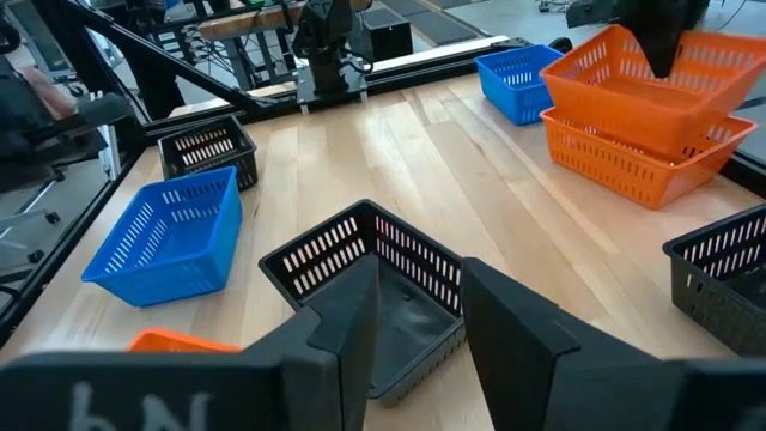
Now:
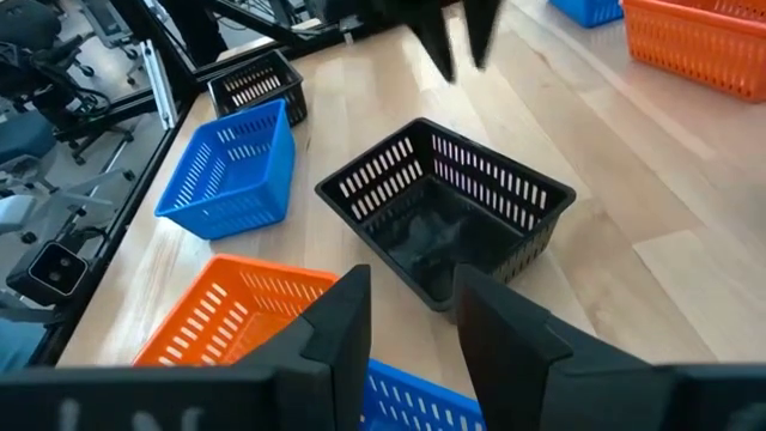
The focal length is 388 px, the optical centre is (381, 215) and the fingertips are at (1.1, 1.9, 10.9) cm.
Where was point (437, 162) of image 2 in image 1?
[379, 241]
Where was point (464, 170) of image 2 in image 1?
[404, 252]
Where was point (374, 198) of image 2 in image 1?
[316, 273]
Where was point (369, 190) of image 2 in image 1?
[312, 266]
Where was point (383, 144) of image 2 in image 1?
[329, 223]
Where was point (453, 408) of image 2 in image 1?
out of view
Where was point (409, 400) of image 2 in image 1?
out of view
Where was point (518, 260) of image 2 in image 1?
[450, 345]
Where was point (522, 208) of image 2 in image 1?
[455, 293]
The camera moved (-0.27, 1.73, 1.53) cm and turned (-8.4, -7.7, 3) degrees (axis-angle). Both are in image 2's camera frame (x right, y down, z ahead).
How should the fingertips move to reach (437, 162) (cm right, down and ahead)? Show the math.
In image 1: (379, 241)
Lens distortion: small
Without the rotation = (379, 241) rotated by (8.4, 7.7, -3) degrees = (431, 183)
Shift in y = 183 − 162 = 21 px
Pixels from centre = 183 − 215 = -32 px
Depth = (focal length × move down − pixels from centre × move ahead) ÷ shift = (388 × 1.73 − (-32) × 1.53) ÷ 21 = (671.24 − (-48.96)) ÷ 21 = 720.2 ÷ 21 = 34.3 cm
Right of the camera = (x − centre x) × depth ÷ focal length = (437 − 381) × 34.3 ÷ 388 = 5.0 cm
Down from the camera = (y − centre y) × depth ÷ focal length = (162 − 215) × 34.3 ÷ 388 = -4.7 cm
Offset = (right, down, depth) − fingertips = (5.0, -4.7, 34.3) − (1.1, 1.9, 10.9) = (3.9, -6.6, 23.4) cm
Would the fingertips close on that exact spot? no
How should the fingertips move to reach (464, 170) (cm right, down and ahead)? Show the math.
In image 1: (404, 252)
Lens distortion: small
Without the rotation = (404, 252) rotated by (8.4, 7.7, -3) degrees = (457, 192)
Shift in y = 192 − 170 = 22 px
Pixels from centre = 192 − 215 = -23 px
Depth = (focal length × move down − pixels from centre × move ahead) ÷ shift = (388 × 1.73 − (-23) × 1.53) ÷ 22 = (671.24 − (-35.19)) ÷ 22 = 706.43 ÷ 22 = 32.1 cm
Right of the camera = (x − centre x) × depth ÷ focal length = (464 − 381) × 32.1 ÷ 388 = 6.9 cm
Down from the camera = (y − centre y) × depth ÷ focal length = (170 − 215) × 32.1 ÷ 388 = -3.7 cm
Offset = (right, down, depth) − fingertips = (6.9, -3.7, 32.1) − (1.1, 1.9, 10.9) = (5.8, -5.6, 21.2) cm
Would the fingertips close on that exact spot? no
